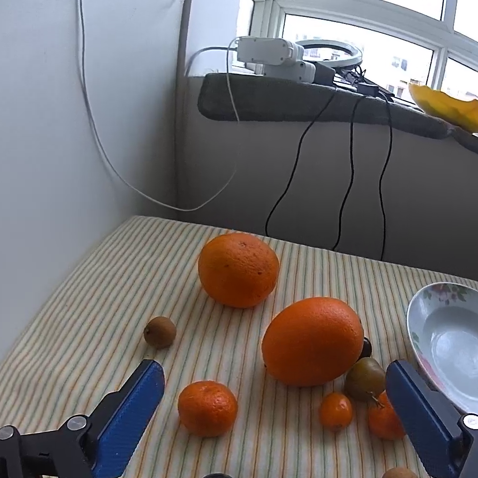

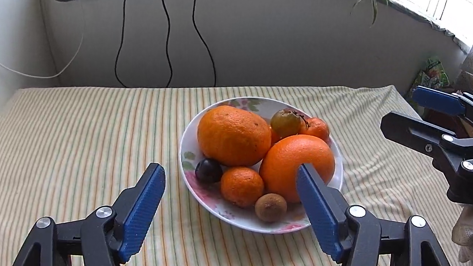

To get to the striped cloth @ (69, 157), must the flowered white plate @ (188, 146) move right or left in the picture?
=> left
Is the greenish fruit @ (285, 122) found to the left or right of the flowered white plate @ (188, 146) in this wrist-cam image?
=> right
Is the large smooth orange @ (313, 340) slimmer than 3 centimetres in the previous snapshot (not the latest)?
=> no
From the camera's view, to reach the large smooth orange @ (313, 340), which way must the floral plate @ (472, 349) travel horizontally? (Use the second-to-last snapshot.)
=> left
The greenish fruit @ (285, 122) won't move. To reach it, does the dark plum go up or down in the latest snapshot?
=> up
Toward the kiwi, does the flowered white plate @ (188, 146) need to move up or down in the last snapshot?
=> down
